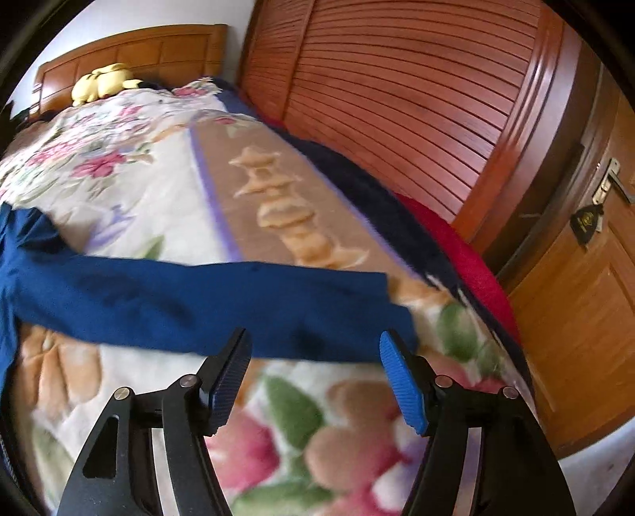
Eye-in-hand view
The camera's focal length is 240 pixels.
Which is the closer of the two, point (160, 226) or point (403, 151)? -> point (160, 226)
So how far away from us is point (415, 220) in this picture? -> approx. 329 millimeters
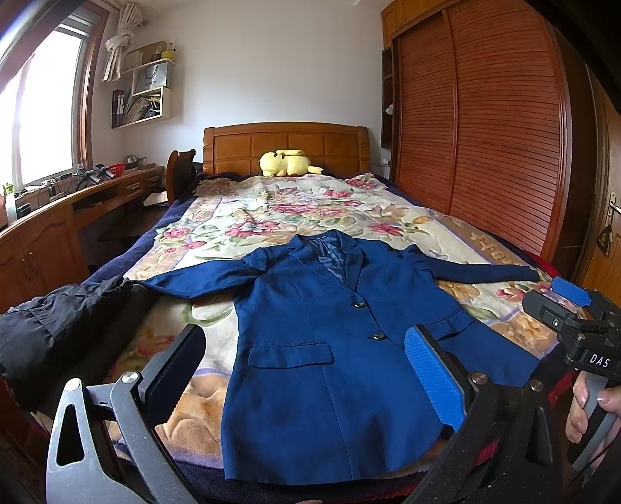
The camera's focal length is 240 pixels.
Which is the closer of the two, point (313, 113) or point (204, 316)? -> point (204, 316)
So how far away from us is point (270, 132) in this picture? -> approx. 1774 millimeters
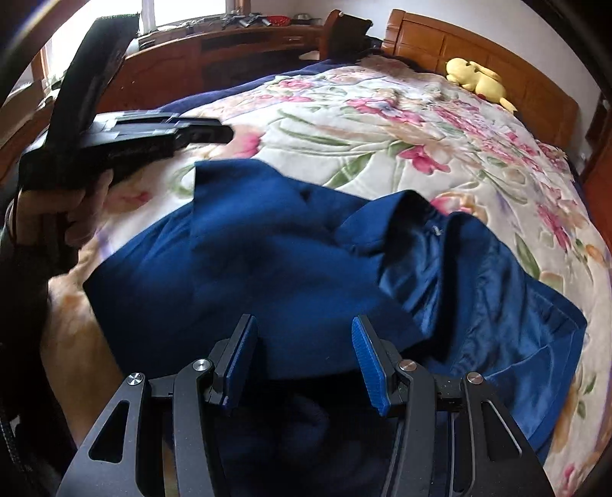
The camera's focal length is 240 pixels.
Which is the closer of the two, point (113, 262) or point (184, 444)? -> point (184, 444)
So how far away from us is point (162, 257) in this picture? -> approx. 148 millimeters
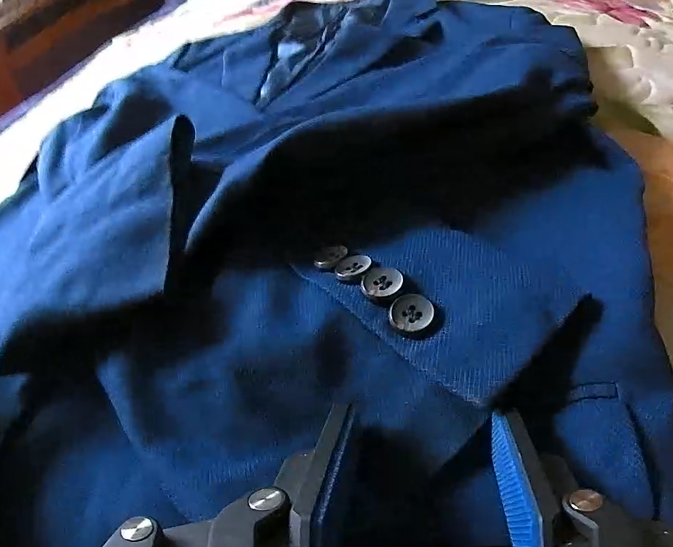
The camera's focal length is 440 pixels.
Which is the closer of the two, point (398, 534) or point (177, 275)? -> point (398, 534)
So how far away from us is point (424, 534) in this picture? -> approx. 98 millimeters
